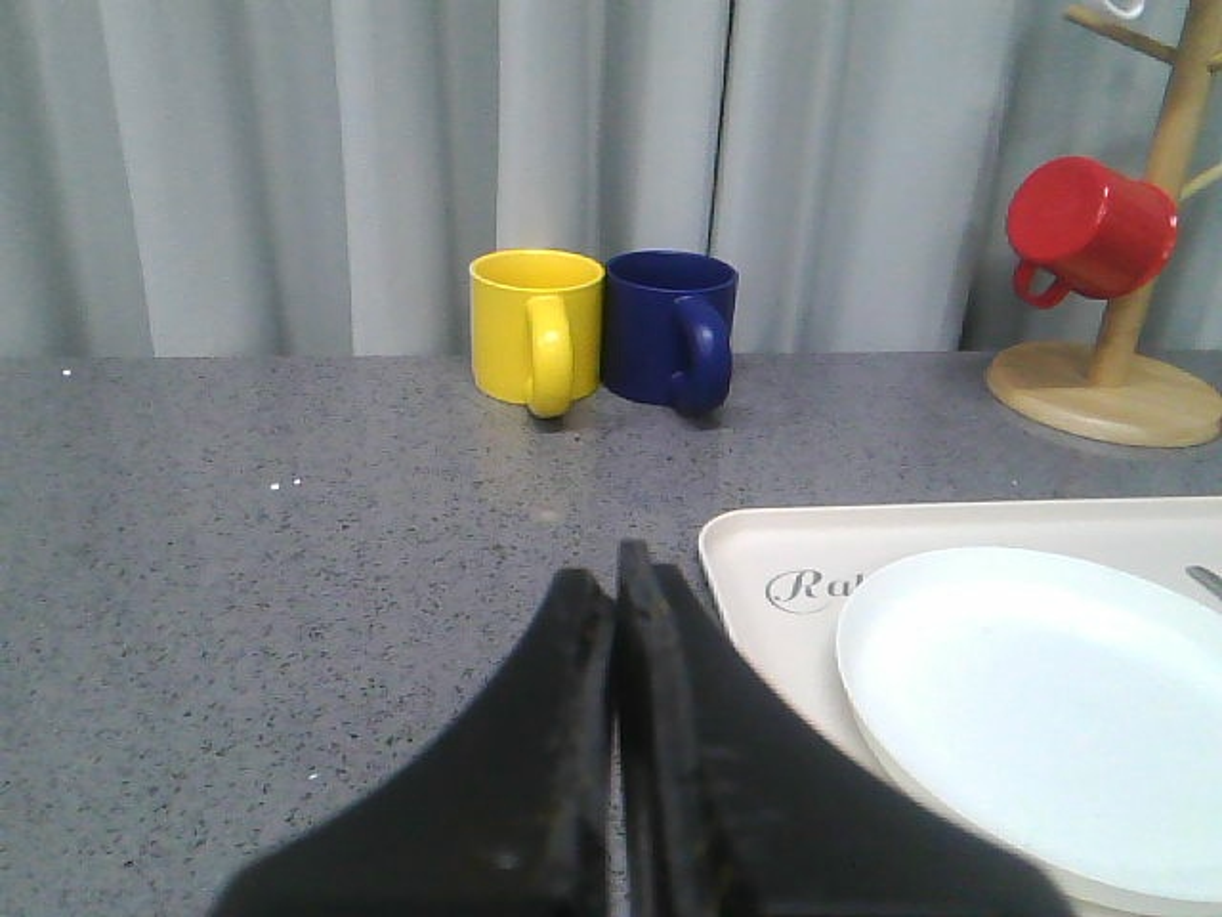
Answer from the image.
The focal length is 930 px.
If the wrist camera rolled 180 degrees about its lens axis, on which side of the yellow mug at (537, 297) would the wooden mug tree appear, right or left? Answer: Left
If the wooden mug tree tows the navy mug at (669, 300) behind it, which way is the pair heading in the image, right or left? Answer: Right
Camera's view: is leftward or rightward the way to push the red mug at (1089, 224) so it ends up touching the yellow mug at (537, 297)? Answer: Leftward
To put the round white plate at (1033, 688) at the image centre by sliding the object itself, should it move right or left? Answer: Left
